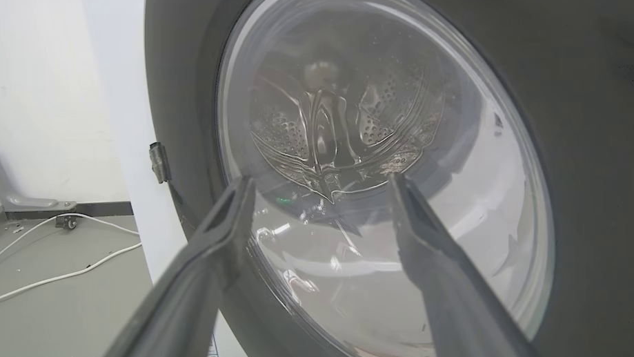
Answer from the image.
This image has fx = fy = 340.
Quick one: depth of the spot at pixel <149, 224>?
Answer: 46.9 centimeters
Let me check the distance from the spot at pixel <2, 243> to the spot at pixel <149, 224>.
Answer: 90.8 centimeters
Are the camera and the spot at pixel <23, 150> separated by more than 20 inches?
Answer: yes
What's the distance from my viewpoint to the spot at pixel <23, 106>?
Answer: 95.8 centimeters
